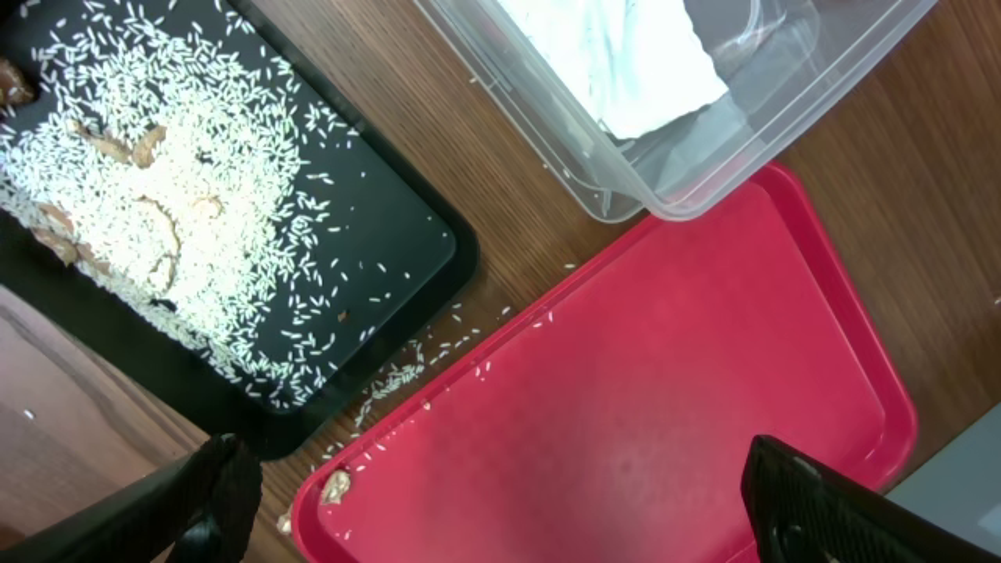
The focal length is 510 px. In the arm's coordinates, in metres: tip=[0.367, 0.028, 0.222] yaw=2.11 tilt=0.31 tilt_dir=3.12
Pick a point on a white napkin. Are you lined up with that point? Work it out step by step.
White napkin: pixel (620, 46)
Spot straight below the gripper: (439, 264)
Error right in the image ≈ 0.105 m
Error up in the image ≈ 0.129 m
Image right, in the arm's axes = (cos(yaw), sin(yaw)) = (cos(2.11), sin(2.11)) = (-0.513, 0.858)
Image up, in the arm's axes = (-sin(yaw), cos(yaw)) = (-0.858, -0.513)
Move = error right * image right + error up * image up = 0.105 * (-0.513, 0.858) + 0.129 * (-0.858, -0.513) = (-0.165, 0.024) m
New position = tip + move = (0.367, 0.028) + (-0.165, 0.024) = (0.202, 0.052) m
Distance to move = sqrt((-0.165)^2 + 0.024^2) = 0.167 m
Lined up (within 0.02 m)? 0.167 >= 0.02, so no
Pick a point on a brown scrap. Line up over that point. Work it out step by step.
Brown scrap: pixel (154, 135)
Spot straight below the gripper: (439, 264)
Error right in the image ≈ -0.155 m
Error up in the image ≈ 0.076 m
Image right, in the arm's axes = (cos(yaw), sin(yaw)) = (cos(2.11), sin(2.11)) = (-0.513, 0.858)
Image up, in the arm's axes = (-sin(yaw), cos(yaw)) = (-0.858, -0.513)
Move = error right * image right + error up * image up = -0.155 * (-0.513, 0.858) + 0.076 * (-0.858, -0.513) = (0.014, -0.172) m
New position = tip + move = (0.367, 0.028) + (0.014, -0.172) = (0.381, -0.144) m
Distance to move = sqrt(0.014^2 + (-0.172)^2) = 0.173 m
Lined up to begin with (within 0.02 m)? 0.173 >= 0.02, so no
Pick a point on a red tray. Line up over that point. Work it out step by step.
Red tray: pixel (560, 454)
Spot straight below the gripper: (439, 264)
Error right in the image ≈ 0.085 m
Error up in the image ≈ -0.141 m
Image right, in the arm's axes = (cos(yaw), sin(yaw)) = (cos(2.11), sin(2.11)) = (-0.513, 0.858)
Image up, in the arm's axes = (-sin(yaw), cos(yaw)) = (-0.858, -0.513)
Move = error right * image right + error up * image up = 0.085 * (-0.513, 0.858) + (-0.141) * (-0.858, -0.513) = (0.077, 0.145) m
New position = tip + move = (0.367, 0.028) + (0.077, 0.145) = (0.444, 0.173) m
Distance to move = sqrt(0.077^2 + 0.145^2) = 0.164 m
Lined up to begin with (within 0.02 m)? 0.164 >= 0.02, so no
